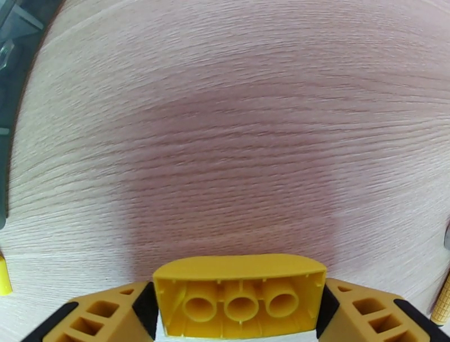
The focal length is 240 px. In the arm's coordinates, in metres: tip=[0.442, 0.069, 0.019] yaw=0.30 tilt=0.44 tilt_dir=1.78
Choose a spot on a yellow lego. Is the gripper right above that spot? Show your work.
Yellow lego: at (238, 293)
Going straight down, the gripper lands at: (237, 294)
Gap right in the picture ~ -0.001 m
Gap up in the picture ~ 0.009 m
Picture right, in the arm's axes = (cos(yaw), sin(yaw)) = (cos(0.30), sin(0.30)) = (0.955, 0.296)
Picture up, in the arm's axes = (-sin(yaw), cos(yaw)) = (-0.296, 0.955)
Move = gap right * picture right + gap up * picture up = -0.001 * (0.955, 0.296) + 0.009 * (-0.296, 0.955) = (-0.004, 0.008) m
Goal = tip + move = (0.442, 0.069) + (-0.004, 0.008) = (0.438, 0.077) m
Distance to move = sqrt((-0.004)**2 + 0.008**2) = 0.009 m
Lined up (within 0.02 m)? 0.009 < 0.02, so yes
